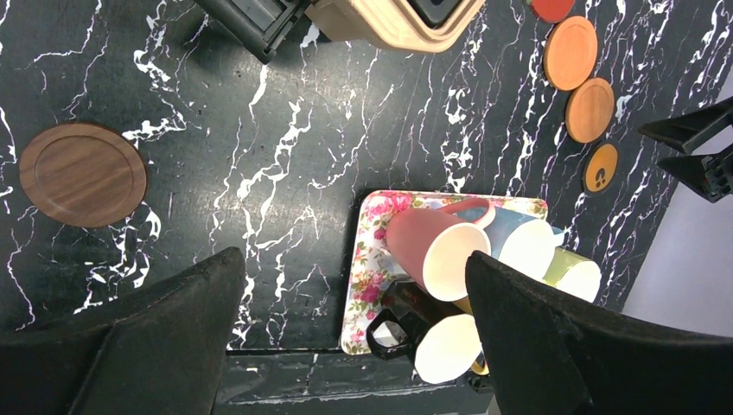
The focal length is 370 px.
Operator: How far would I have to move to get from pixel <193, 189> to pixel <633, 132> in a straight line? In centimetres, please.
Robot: 64.4 centimetres
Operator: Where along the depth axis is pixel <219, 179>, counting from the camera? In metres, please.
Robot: 0.361 metres
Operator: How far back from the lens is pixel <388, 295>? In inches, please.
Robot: 17.9 inches
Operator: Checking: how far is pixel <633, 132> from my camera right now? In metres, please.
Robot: 0.586 metres
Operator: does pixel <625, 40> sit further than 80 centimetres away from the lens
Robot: no
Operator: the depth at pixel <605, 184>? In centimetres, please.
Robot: 59.4 centimetres
